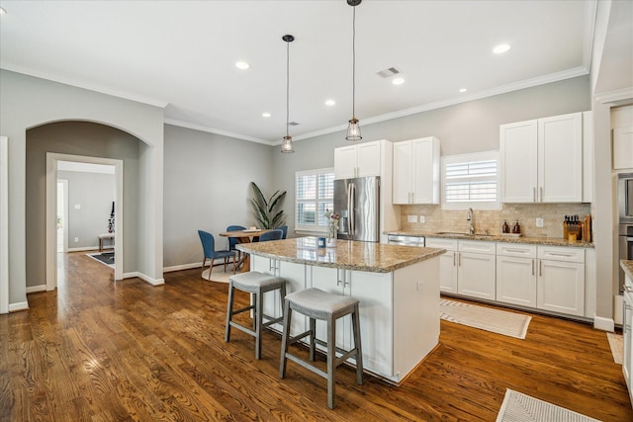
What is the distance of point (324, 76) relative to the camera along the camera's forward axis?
400 cm

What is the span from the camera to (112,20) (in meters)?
2.80

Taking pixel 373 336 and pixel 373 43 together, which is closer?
pixel 373 336

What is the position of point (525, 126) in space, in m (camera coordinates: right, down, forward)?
(2.66, -1.07, 3.83)

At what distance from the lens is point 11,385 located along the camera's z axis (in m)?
2.19

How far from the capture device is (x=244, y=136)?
716 cm

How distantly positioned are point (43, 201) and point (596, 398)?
6686 millimetres

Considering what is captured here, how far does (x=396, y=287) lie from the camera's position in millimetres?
2182

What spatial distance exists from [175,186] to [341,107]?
361 centimetres

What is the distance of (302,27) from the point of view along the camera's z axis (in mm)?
2908

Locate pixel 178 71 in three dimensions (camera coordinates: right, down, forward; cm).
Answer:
(-176, -178, 385)

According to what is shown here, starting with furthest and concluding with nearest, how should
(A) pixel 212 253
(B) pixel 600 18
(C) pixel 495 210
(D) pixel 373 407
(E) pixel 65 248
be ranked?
(E) pixel 65 248
(A) pixel 212 253
(C) pixel 495 210
(B) pixel 600 18
(D) pixel 373 407

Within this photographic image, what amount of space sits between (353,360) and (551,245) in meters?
2.72

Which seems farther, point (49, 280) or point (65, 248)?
point (65, 248)

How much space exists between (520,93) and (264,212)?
18.0 feet

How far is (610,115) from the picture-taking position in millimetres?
3143

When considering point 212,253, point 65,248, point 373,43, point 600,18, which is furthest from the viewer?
point 65,248

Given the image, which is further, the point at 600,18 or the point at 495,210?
the point at 495,210

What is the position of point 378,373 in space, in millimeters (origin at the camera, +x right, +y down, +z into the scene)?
(466, 1224, 2271)

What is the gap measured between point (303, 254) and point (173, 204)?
4.46 metres

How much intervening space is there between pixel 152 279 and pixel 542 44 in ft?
20.3

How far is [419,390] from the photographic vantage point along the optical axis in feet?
6.99

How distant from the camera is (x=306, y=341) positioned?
9.24ft
